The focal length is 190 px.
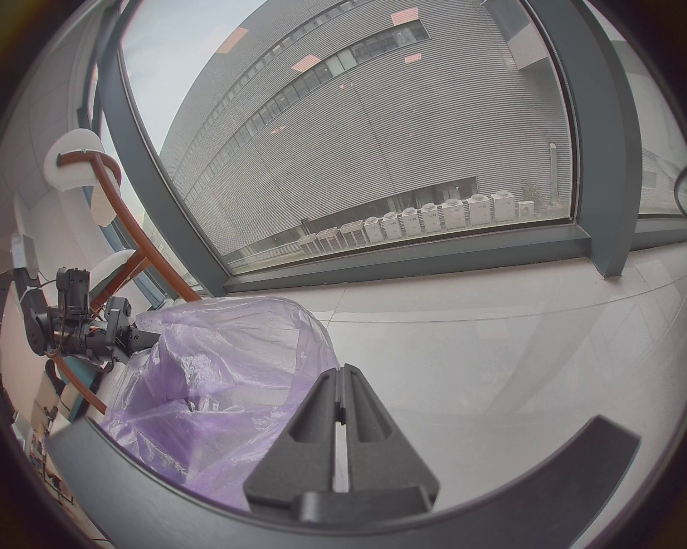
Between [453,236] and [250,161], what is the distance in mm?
628

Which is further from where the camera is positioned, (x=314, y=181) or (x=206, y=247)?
(x=206, y=247)

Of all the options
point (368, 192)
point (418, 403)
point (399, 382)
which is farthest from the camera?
point (368, 192)

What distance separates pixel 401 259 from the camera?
0.443 meters

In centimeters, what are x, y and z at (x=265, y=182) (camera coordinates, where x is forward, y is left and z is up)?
(52.8, 24.3, 29.5)

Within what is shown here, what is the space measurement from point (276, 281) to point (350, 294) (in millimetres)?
337

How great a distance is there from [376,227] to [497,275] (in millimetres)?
326

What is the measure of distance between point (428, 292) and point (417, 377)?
190mm

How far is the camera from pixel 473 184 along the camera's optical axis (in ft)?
1.101

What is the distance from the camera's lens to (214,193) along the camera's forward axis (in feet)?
2.054

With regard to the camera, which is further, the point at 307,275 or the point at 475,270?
the point at 307,275

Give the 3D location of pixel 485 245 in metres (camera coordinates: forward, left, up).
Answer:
(0.347, -0.316, 0.067)

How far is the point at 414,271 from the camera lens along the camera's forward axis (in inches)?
17.26

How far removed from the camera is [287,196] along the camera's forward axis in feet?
1.758

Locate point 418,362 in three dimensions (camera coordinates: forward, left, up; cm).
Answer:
(28.3, -12.9, -14.6)

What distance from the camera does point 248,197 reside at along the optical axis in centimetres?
58.7

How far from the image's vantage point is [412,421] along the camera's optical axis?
21.4cm

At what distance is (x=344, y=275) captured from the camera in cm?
53.6

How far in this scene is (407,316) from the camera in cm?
36.7

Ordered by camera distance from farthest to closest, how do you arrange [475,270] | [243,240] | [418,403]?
[243,240], [475,270], [418,403]

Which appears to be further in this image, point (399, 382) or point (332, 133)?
point (332, 133)

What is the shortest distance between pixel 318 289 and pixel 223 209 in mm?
534

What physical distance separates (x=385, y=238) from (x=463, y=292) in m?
0.254
